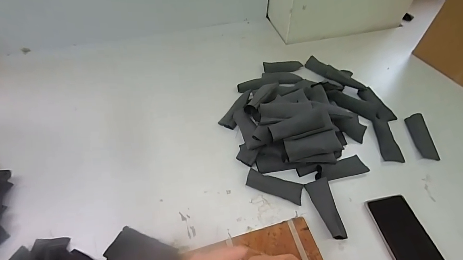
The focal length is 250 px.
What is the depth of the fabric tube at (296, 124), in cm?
46.7
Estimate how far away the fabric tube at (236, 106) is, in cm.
57.3
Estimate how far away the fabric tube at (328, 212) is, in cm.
44.9
